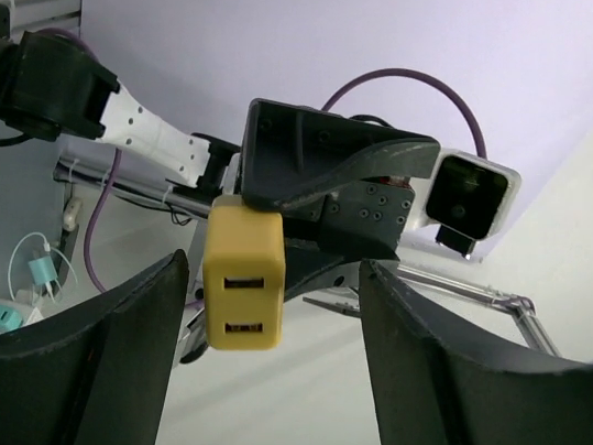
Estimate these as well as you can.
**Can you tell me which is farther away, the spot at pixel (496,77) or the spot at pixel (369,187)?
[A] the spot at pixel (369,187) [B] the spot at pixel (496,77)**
[B] the spot at pixel (496,77)

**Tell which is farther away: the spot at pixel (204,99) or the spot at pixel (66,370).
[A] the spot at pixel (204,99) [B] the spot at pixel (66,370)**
[A] the spot at pixel (204,99)

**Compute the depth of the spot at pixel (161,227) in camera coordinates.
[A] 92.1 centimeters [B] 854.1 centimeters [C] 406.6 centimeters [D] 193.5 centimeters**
[A] 92.1 centimeters

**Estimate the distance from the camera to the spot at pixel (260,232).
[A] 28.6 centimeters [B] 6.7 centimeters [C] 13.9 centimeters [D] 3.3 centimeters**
[C] 13.9 centimeters

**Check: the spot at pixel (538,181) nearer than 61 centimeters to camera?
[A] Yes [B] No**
[B] No

